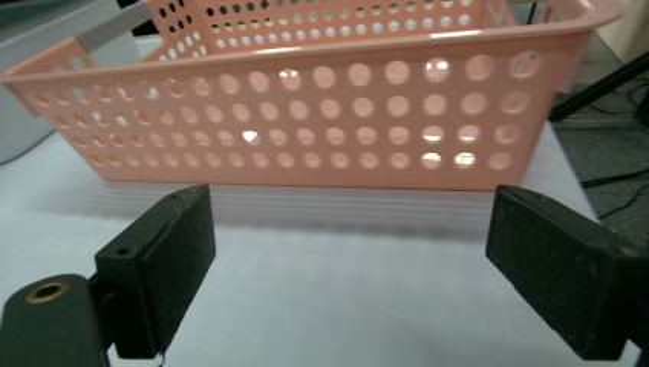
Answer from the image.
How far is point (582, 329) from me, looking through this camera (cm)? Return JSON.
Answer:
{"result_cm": 6.6}
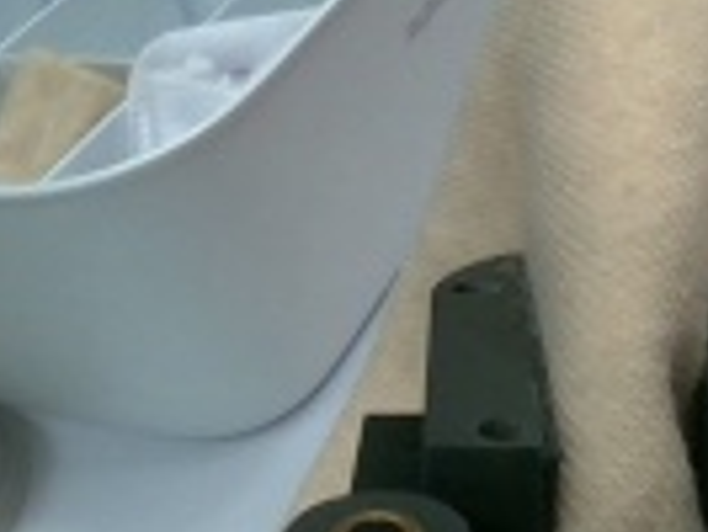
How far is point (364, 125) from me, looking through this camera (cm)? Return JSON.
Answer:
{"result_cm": 26.4}
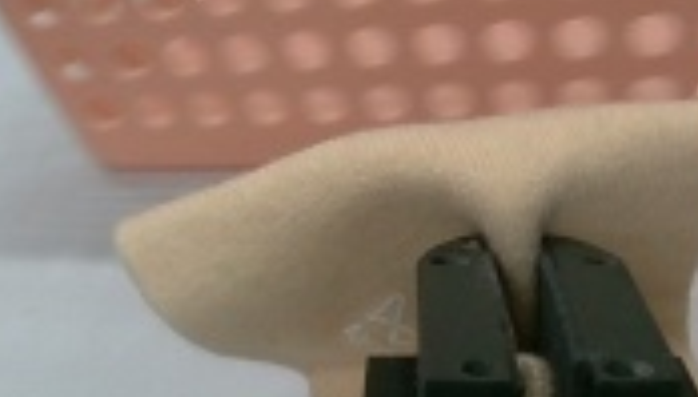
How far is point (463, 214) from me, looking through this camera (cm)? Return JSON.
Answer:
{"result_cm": 9.9}
